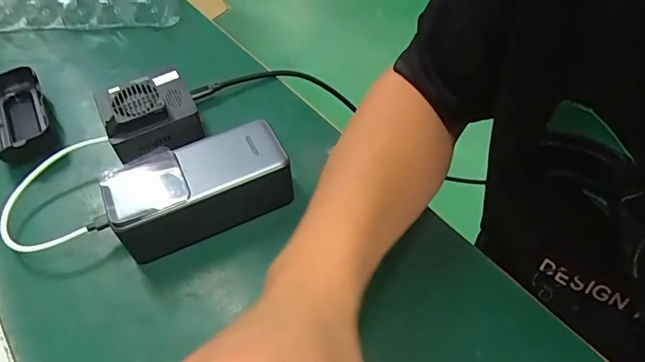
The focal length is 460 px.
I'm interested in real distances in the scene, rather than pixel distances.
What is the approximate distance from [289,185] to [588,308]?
227 millimetres

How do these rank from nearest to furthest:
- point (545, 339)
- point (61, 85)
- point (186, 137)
1. point (545, 339)
2. point (186, 137)
3. point (61, 85)

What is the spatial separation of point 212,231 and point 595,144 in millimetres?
257

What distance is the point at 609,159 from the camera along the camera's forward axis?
0.858ft

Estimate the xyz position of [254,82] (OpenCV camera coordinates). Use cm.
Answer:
(-6.7, -9.6, 44.2)

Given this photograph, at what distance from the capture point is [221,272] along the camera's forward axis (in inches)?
13.12

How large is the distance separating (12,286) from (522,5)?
0.375 meters

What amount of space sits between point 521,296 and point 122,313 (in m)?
0.275

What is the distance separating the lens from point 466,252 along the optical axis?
0.330 m

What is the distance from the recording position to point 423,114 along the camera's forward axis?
320mm

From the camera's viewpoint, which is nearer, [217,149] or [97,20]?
[217,149]

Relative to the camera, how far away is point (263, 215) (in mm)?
356

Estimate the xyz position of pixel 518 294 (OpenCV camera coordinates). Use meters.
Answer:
(0.133, 0.077, 0.317)

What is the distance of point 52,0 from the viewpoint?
49.0 cm

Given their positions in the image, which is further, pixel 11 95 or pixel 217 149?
pixel 11 95

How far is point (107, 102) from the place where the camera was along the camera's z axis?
374 millimetres

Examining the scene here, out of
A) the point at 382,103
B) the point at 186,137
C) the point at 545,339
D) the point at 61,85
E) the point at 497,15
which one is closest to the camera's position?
the point at 497,15

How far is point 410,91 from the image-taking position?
13.09 inches

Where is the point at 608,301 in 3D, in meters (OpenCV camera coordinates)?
(0.194, 0.082, 0.319)

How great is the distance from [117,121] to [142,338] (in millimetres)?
171

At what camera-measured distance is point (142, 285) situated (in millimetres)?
324

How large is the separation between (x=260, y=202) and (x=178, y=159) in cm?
6.8
